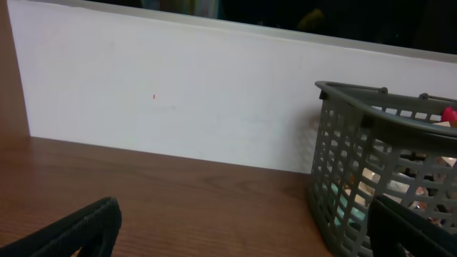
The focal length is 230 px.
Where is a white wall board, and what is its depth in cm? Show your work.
Location: (230, 113)
Endpoints: (217, 160), (234, 32)
Size in the image = sqrt((234 - 217)^2 + (160 - 32)^2) = 129 px
Physical size: about 35.2 cm
Depth = focal length * physical size / size in the image = 230 * 35.2 / 129 = 62.8 cm
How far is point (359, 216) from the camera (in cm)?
8.5
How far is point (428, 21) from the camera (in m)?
0.594
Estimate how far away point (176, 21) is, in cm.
56.8
